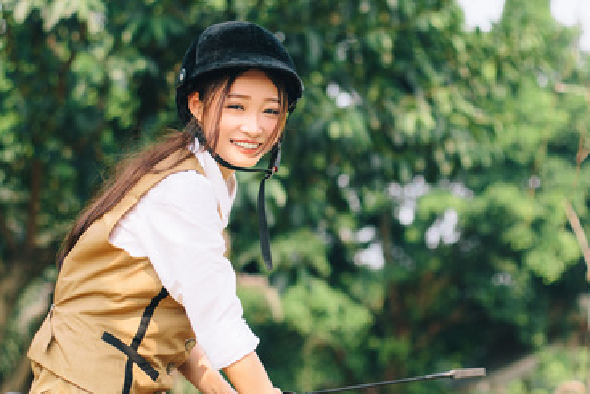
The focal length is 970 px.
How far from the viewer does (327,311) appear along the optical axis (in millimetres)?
16388

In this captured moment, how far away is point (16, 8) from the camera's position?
6020 millimetres

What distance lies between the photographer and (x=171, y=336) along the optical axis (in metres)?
2.38

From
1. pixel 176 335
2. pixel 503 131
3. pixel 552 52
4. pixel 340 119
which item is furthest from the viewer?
pixel 552 52

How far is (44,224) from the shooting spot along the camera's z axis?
8.94 metres

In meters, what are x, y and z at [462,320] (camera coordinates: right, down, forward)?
(3.30, 2.45, 19.10)

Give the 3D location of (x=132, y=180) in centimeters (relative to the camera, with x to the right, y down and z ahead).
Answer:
(-40, -4, 237)

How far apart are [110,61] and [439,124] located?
8.20 ft

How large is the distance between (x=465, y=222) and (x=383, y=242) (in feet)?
5.18

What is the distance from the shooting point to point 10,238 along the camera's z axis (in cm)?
824

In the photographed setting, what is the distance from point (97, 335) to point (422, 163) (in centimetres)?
565

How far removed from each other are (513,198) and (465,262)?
1.92 m

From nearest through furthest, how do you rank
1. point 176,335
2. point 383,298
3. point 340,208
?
point 176,335 → point 340,208 → point 383,298

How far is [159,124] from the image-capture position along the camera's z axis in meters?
6.74

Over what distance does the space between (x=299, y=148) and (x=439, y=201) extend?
10717 millimetres

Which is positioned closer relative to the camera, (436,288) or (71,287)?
(71,287)

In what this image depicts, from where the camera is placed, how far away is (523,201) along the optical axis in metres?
16.6

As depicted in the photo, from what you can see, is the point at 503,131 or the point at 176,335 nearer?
the point at 176,335

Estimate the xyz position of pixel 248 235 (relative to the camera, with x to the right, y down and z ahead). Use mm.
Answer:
(-361, 298, 7457)

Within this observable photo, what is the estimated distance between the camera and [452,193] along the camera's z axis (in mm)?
17340

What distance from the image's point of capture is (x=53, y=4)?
605 centimetres

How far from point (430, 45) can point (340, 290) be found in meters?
9.52

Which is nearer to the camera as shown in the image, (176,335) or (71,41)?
(176,335)
